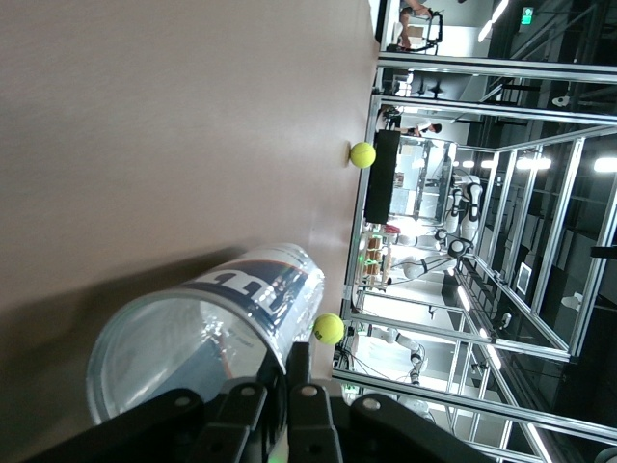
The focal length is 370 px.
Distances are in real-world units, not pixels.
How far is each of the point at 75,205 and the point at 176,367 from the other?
0.094 m

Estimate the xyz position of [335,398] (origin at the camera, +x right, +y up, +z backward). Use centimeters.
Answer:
(0.8, -5.5, -12.5)

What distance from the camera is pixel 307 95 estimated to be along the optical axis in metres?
0.459

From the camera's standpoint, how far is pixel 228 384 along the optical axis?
0.435 ft

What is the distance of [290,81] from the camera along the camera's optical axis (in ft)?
1.254

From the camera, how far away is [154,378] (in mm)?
175

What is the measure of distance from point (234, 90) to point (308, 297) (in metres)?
0.153

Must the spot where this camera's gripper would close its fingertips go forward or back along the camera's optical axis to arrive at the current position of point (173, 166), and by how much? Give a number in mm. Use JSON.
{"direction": "forward", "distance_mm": 35}

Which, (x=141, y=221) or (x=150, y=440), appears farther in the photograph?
(x=141, y=221)

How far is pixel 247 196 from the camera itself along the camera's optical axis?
12.25 inches

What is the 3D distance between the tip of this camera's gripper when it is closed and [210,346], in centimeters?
6.4

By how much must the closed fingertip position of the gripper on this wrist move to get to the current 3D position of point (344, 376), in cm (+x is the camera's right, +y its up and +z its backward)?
(14.2, -50.0, -132.2)

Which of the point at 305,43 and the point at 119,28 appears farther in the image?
the point at 305,43

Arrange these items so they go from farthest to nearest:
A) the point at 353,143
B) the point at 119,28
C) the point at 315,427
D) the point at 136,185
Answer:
the point at 353,143
the point at 136,185
the point at 119,28
the point at 315,427

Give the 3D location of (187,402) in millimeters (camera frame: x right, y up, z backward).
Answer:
(-37, -50, -111)

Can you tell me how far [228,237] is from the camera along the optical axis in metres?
0.287

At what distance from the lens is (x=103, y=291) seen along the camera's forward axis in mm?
161

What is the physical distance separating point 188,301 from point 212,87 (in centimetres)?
12.9

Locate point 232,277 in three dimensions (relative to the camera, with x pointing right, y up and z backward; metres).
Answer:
(-0.035, -0.018, -0.164)

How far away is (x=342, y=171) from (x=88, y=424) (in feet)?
2.570

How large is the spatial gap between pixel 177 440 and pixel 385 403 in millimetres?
61

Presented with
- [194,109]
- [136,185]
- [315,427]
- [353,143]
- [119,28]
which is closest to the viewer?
[315,427]

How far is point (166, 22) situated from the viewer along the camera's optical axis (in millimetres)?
174

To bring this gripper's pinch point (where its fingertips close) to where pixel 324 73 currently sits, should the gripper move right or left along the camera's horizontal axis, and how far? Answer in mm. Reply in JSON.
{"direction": "right", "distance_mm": 29}

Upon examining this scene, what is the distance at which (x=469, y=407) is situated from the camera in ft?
4.515

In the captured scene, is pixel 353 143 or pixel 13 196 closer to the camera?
pixel 13 196

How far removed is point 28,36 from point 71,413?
0.140 m
